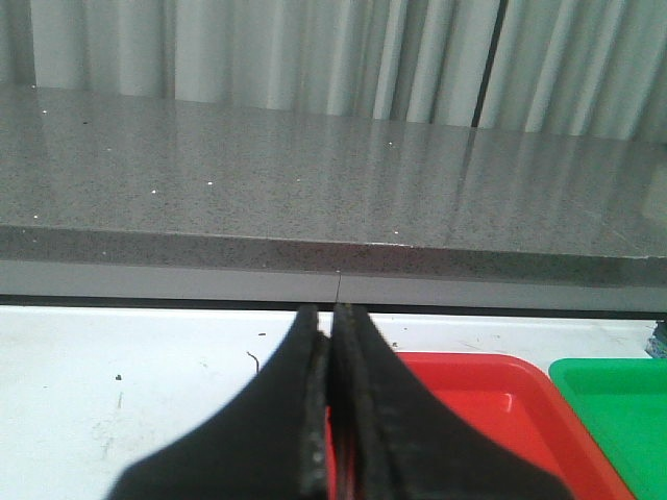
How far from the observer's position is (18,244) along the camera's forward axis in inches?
21.09

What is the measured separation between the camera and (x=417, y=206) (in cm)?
69.8

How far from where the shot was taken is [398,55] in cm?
107.1

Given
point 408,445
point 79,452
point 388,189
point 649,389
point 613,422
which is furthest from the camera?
point 388,189

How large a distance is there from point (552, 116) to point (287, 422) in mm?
1257

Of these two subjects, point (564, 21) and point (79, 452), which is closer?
point (79, 452)

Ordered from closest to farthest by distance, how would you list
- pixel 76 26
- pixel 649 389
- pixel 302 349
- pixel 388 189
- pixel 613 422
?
1. pixel 302 349
2. pixel 613 422
3. pixel 649 389
4. pixel 388 189
5. pixel 76 26

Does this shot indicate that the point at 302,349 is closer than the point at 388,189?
Yes

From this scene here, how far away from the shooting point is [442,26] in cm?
106.3

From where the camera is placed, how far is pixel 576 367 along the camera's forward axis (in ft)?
1.702

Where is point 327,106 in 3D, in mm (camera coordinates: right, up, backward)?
(-14, 259, -1101)

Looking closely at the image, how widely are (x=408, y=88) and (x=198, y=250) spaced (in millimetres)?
724

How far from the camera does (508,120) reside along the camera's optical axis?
1.181 metres

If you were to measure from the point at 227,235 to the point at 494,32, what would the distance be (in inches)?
32.67

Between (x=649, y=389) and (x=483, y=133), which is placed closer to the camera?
(x=649, y=389)

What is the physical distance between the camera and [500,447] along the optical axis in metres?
0.067

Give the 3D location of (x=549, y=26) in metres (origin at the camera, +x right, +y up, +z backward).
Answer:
(0.456, 0.424, -1.091)

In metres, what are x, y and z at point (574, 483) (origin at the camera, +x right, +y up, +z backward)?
(0.195, -0.208, -0.417)

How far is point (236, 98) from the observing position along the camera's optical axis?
111.2 cm

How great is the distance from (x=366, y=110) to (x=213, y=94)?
33.0 centimetres

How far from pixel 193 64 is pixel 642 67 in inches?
38.01

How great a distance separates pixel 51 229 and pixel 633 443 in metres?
0.599

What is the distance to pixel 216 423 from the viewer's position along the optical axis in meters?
0.071
